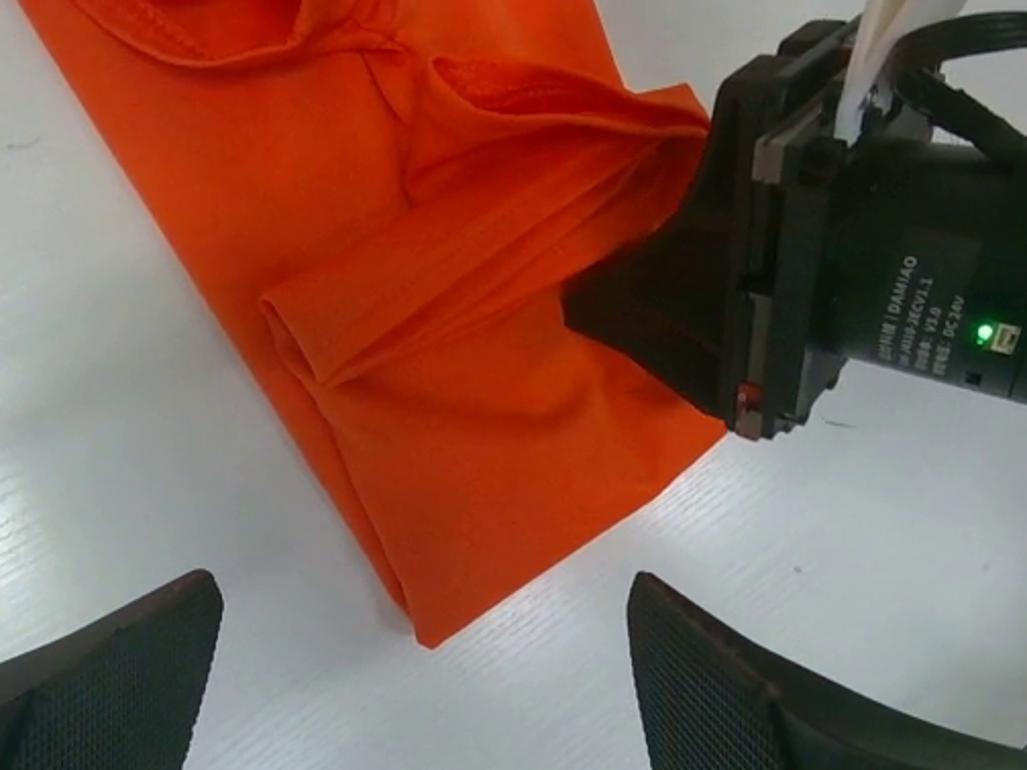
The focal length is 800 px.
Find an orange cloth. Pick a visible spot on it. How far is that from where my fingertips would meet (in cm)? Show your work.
Where the fingertips would meet: at (417, 586), depth ≈ 14.9 cm
Orange cloth: at (380, 182), depth ≈ 26.7 cm
Forward = object depth − fingertip depth = 26.7 − 14.9 = 11.8 cm
Right of the fingertips ≈ -1.7 cm
Down from the fingertips ≈ -12.2 cm
Distance = √(forward² + right² + down²) = √(11.8² + (-1.7)² + (-12.2)²) = 17.1 cm
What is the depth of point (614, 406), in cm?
30.4
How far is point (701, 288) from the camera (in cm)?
24.2
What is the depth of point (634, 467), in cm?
30.8
